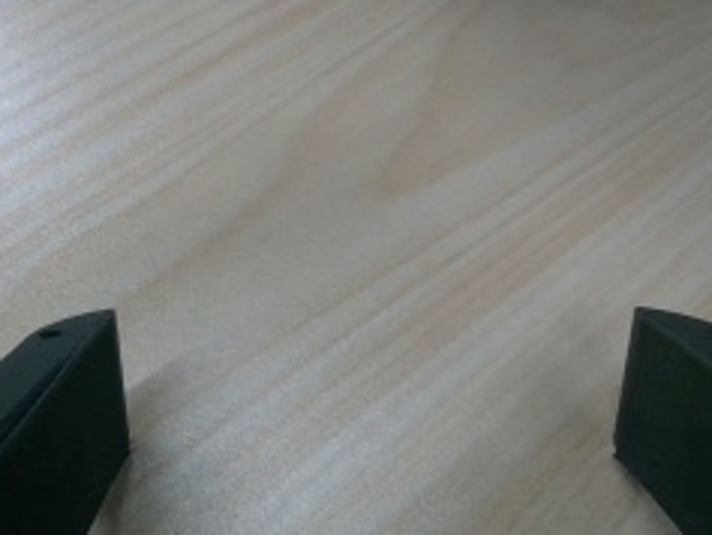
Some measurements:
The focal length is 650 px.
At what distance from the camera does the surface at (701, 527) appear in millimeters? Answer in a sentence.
Its depth is about 78 millimeters.
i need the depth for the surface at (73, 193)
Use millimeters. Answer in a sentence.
The depth is 130 millimeters.
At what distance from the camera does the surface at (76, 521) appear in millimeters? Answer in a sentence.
That's 73 millimeters.
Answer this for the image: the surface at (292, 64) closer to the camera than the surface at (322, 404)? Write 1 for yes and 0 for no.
0
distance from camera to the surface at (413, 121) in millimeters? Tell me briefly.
Close to 144 millimeters.
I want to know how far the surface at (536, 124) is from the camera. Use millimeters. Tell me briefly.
Approximately 146 millimeters.
